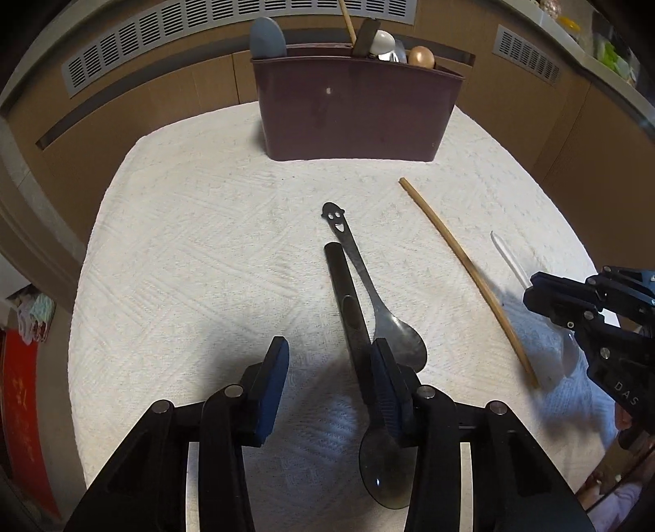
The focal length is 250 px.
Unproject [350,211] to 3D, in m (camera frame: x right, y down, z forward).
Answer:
(0.017, -0.050, 0.191)

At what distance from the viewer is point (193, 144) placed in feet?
0.816

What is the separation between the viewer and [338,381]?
12.8cm

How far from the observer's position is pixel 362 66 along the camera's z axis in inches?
5.69

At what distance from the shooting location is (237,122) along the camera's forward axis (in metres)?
0.276

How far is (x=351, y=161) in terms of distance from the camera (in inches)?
8.90

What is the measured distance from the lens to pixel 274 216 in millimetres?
186

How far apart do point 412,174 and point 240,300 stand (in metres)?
0.193

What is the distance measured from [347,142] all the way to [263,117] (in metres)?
0.081

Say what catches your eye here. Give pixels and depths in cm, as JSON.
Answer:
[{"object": "maroon caddy", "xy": [355, 118], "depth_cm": 18.9}, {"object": "dark spoon", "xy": [347, 303], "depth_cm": 14.8}]

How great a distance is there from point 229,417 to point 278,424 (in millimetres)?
62

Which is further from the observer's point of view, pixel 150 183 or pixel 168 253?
pixel 150 183

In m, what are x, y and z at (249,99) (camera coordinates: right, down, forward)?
(-0.128, -0.290, 0.322)

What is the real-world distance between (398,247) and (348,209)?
0.164 ft

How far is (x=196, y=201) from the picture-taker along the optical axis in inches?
7.65

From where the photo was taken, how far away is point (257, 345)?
0.448 feet

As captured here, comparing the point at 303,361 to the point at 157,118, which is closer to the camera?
the point at 303,361

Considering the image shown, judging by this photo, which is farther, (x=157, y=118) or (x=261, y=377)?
(x=157, y=118)
